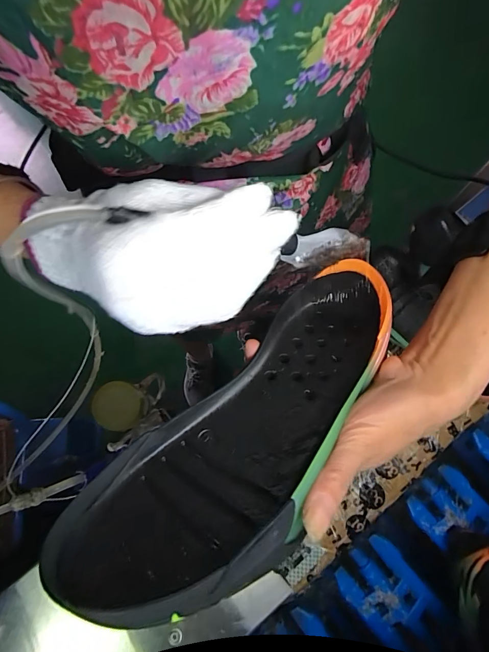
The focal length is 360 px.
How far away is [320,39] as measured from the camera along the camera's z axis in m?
0.161

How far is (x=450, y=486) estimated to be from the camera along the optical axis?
522mm

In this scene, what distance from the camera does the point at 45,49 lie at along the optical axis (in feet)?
0.454

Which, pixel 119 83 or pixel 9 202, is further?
pixel 9 202

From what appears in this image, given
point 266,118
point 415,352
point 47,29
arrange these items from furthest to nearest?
point 415,352
point 266,118
point 47,29

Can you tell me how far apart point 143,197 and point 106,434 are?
1.081 metres

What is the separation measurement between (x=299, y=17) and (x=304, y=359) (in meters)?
0.185

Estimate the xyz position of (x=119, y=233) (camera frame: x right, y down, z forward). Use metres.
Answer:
(-0.058, -0.043, 0.167)

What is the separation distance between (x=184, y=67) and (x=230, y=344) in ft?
3.557

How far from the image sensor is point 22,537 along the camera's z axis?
2.527 ft

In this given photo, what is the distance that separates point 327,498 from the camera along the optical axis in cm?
18.0

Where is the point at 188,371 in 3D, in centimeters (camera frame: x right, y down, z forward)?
(-18.7, 15.2, 119.5)

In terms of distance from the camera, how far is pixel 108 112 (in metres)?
0.163

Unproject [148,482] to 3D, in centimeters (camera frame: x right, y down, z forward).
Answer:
(-5.7, 9.2, 21.2)

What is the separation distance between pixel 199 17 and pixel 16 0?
2.50 inches

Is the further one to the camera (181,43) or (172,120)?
(172,120)

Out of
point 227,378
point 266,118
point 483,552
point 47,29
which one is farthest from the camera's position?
point 227,378

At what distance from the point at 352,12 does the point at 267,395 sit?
20.3cm

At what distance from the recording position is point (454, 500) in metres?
0.507

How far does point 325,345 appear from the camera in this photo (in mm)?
262

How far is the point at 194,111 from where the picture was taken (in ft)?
0.594

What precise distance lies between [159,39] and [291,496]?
8.08 inches
